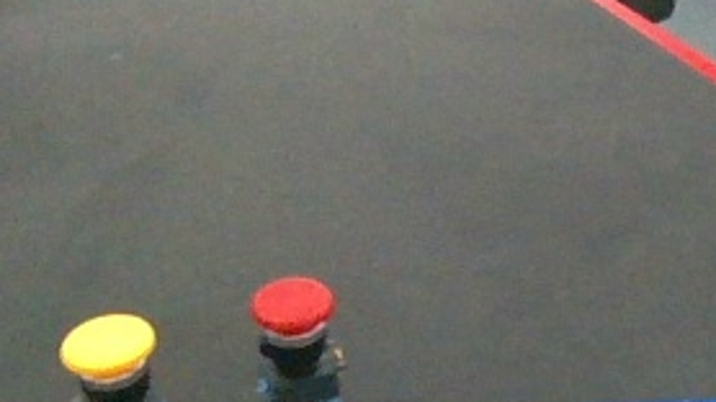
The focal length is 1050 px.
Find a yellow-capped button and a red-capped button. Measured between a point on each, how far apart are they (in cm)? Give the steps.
Yellow-capped button: pixel (109, 349), depth ~ 44.5 cm
Red-capped button: pixel (292, 305), depth ~ 47.3 cm
Difference in the image plane ~ 7.4 cm
Depth difference = 47.3 - 44.5 = 2.8 cm
Straight-line distance = sqrt(difference in the image plane**2 + depth difference**2) = sqrt(7.4**2 + 2.8**2) = 7.9 cm
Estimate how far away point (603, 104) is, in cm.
89.1
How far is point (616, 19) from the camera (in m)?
1.071
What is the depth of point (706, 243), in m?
0.693
